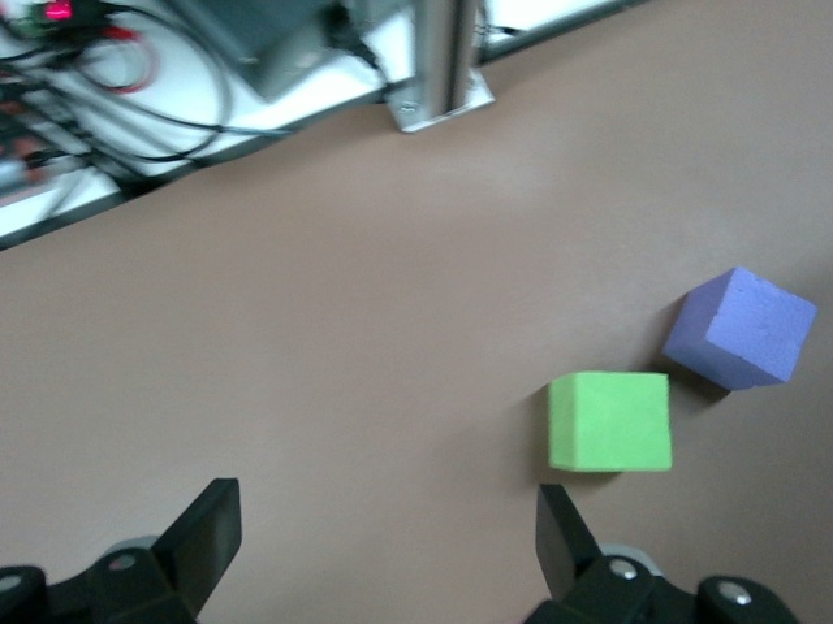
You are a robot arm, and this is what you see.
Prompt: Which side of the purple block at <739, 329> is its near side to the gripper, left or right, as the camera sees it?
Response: left

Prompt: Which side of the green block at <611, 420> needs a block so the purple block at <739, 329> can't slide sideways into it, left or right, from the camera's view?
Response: right

